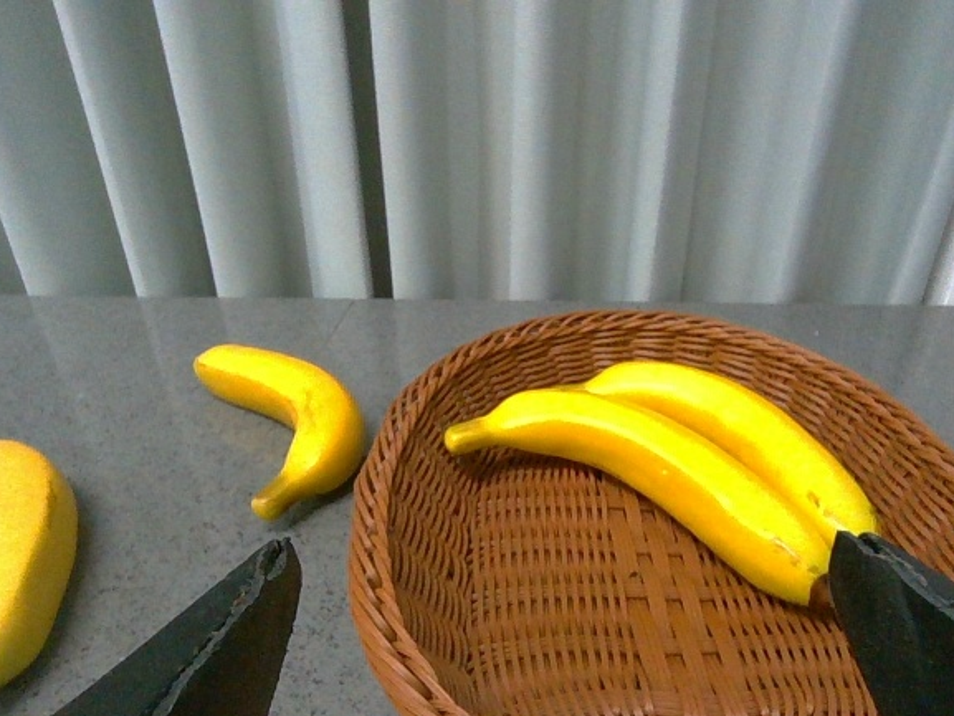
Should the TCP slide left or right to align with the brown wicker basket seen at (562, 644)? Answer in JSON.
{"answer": "right"}
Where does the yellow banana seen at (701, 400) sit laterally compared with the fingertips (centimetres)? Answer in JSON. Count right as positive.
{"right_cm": 10.8}
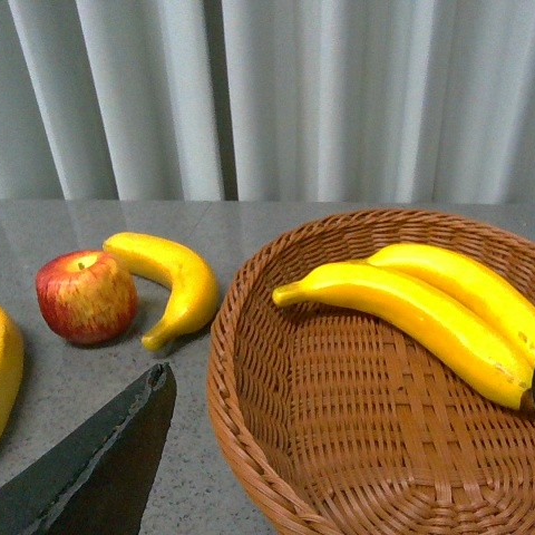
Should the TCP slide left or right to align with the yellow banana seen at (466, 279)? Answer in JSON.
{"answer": "right"}
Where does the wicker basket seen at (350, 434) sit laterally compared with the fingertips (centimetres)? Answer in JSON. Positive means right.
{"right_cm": 1.9}
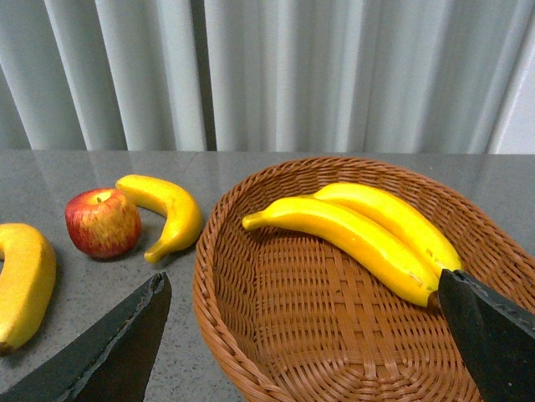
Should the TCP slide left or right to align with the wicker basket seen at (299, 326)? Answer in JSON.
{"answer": "right"}
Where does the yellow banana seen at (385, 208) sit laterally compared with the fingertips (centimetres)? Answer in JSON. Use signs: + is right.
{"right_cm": 11.6}
